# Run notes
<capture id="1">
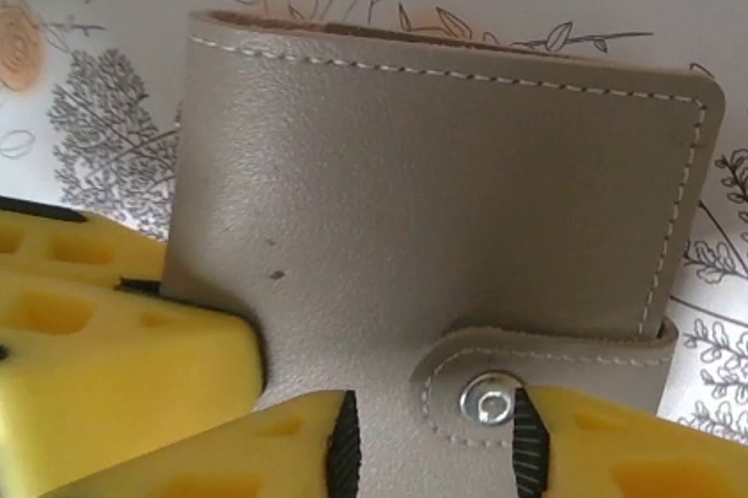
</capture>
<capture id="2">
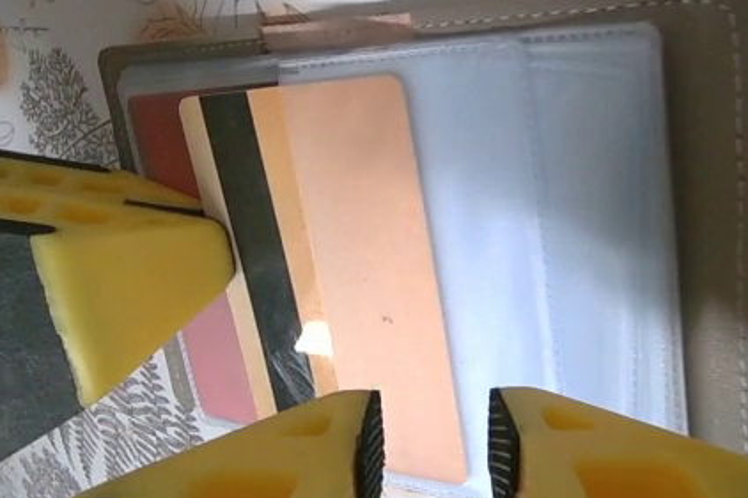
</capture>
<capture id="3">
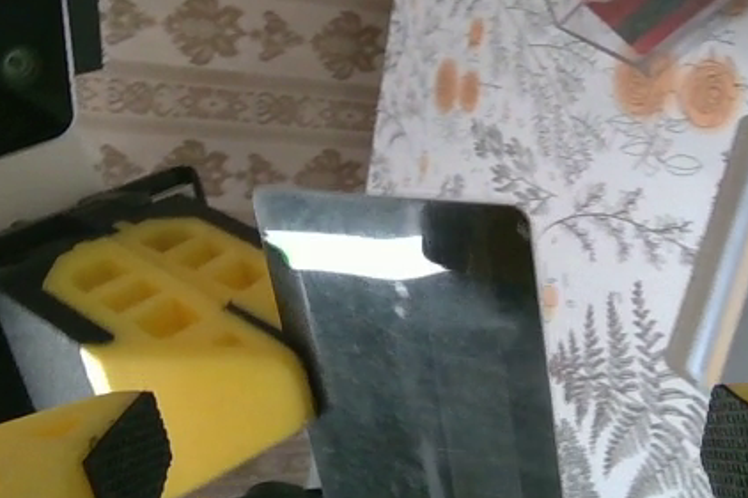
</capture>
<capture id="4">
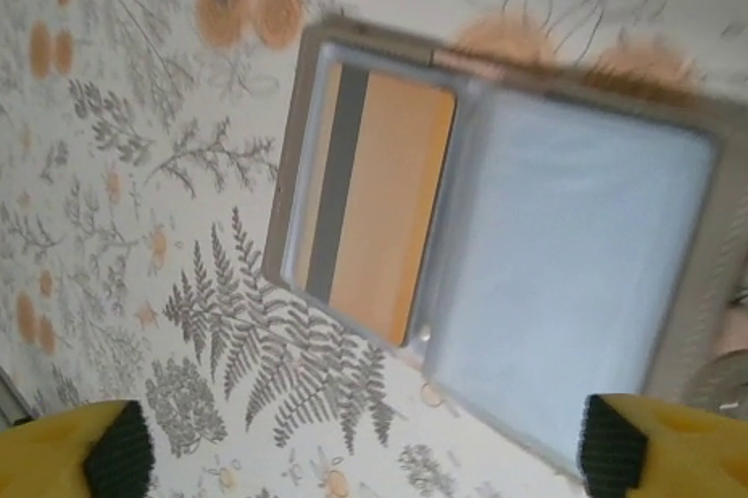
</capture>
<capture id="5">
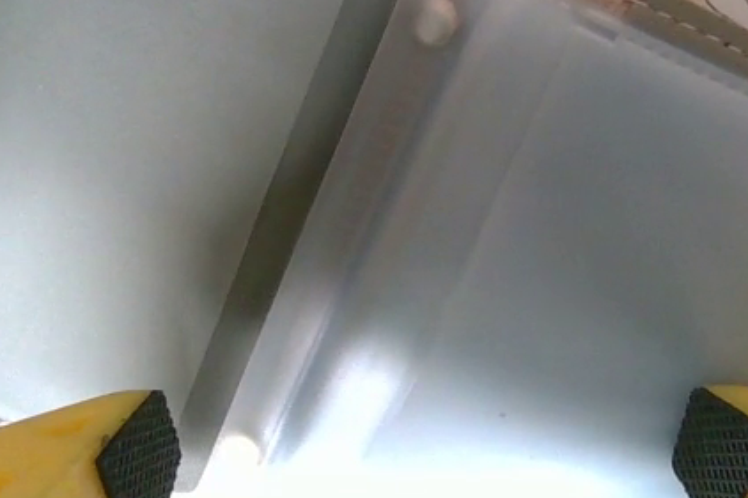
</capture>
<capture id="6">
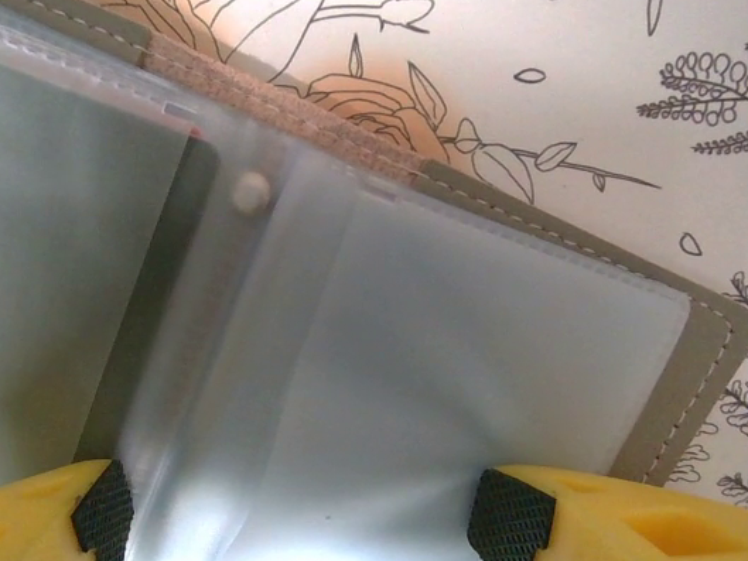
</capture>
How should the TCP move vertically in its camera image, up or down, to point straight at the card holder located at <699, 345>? Up.
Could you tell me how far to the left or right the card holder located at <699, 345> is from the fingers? Right: 0.061 metres.
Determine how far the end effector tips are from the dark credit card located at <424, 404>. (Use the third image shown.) 0.021 metres.
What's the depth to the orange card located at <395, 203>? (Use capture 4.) 0.205 metres.
